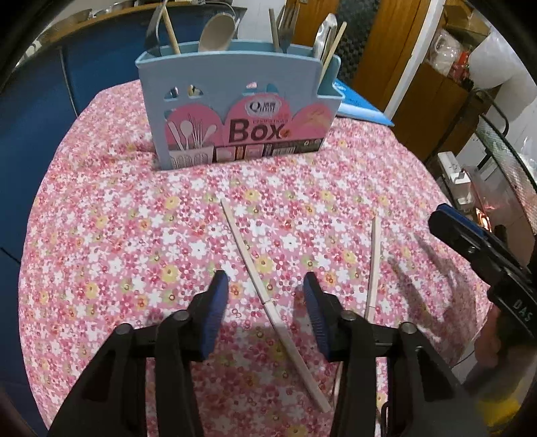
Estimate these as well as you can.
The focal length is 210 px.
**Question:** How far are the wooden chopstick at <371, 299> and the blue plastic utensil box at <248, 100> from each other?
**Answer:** Approx. 18.1 centimetres.

